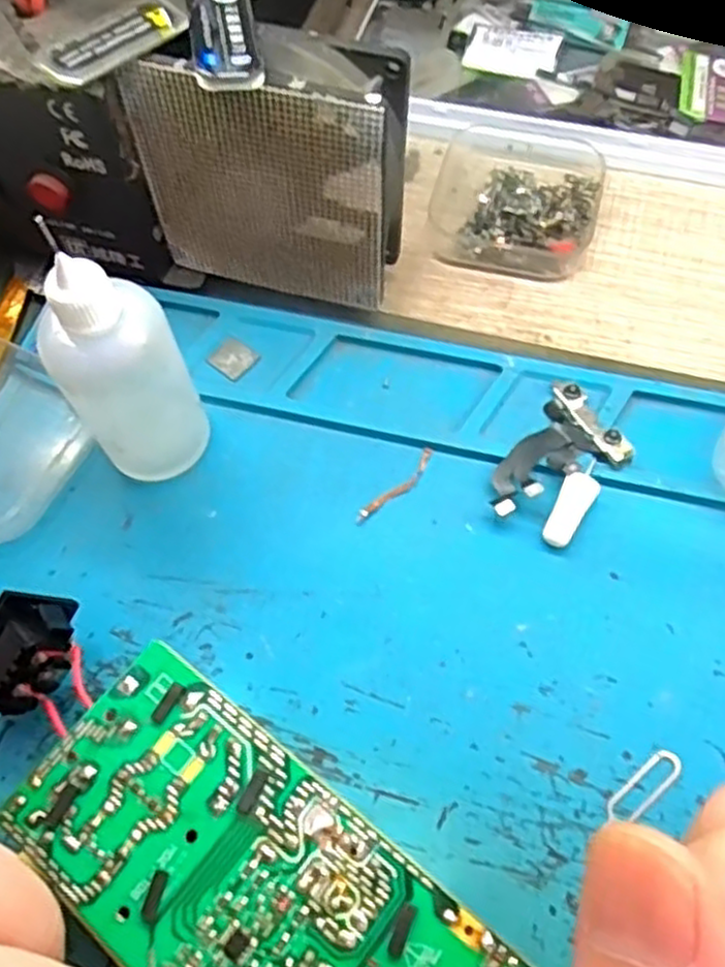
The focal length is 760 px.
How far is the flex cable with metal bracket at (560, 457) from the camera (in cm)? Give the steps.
Edges: (582, 391), (496, 516)
Actual size ≈ 4.8 cm
Apparent size = √((582 - 496)² + (516 - 391)²) = 152 px
Depth = focal length · actual size / apparent size = 760 · 4.8 / 152 = 24.0 cm
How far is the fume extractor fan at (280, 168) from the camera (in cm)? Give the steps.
Edges: (120, 99), (409, 99)
Actual size ≈ 9.4 cm
Apparent size = 409 - 120 = 289 px
Depth = focal length · actual size / apparent size = 760 · 9.4 / 289 = 24.7 cm
